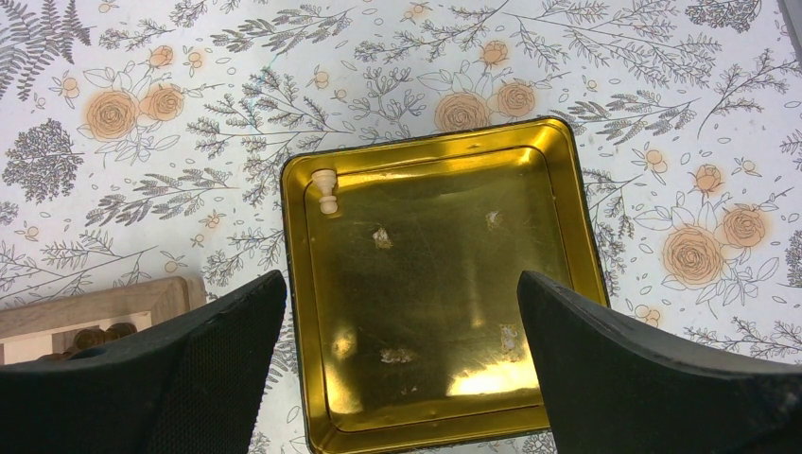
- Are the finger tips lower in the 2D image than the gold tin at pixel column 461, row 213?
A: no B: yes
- B: yes
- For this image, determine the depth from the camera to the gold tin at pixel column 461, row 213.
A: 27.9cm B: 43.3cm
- A: 27.9cm
